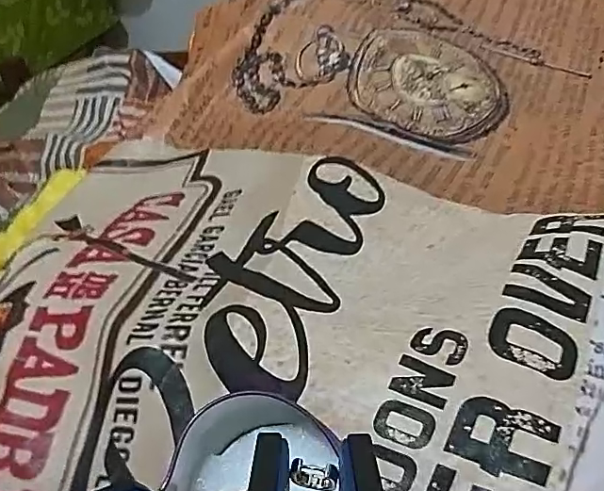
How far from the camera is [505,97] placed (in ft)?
1.47

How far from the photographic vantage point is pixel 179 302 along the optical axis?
28.1 centimetres

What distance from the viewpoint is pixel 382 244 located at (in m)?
0.31

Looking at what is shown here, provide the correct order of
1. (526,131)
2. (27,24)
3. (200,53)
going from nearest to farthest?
1. (526,131)
2. (200,53)
3. (27,24)

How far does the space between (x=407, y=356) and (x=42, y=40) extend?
1490 millimetres

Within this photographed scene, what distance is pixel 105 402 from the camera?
0.25m

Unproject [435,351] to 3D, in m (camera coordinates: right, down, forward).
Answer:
(0.054, 0.042, 0.229)

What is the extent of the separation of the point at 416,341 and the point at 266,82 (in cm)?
30.0

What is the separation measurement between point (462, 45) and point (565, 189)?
0.689 feet

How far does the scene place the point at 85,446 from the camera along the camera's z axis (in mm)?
238

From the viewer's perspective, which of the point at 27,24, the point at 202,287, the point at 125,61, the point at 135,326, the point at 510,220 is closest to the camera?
the point at 135,326

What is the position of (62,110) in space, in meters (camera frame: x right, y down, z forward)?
(-0.415, -0.244, 0.942)

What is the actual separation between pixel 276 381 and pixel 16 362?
13.8cm

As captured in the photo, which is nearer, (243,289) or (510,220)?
(243,289)

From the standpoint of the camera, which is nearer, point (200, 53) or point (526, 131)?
point (526, 131)

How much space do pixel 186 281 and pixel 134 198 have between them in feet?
0.41

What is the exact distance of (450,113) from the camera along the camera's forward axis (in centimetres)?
42.6

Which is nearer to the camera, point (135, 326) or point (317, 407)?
point (317, 407)

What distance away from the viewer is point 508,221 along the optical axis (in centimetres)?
31.9

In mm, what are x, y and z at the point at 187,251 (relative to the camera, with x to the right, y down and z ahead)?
(-66, 3, 329)

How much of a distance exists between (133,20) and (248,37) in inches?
53.08

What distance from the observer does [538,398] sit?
0.21 metres

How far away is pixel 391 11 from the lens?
0.50 meters
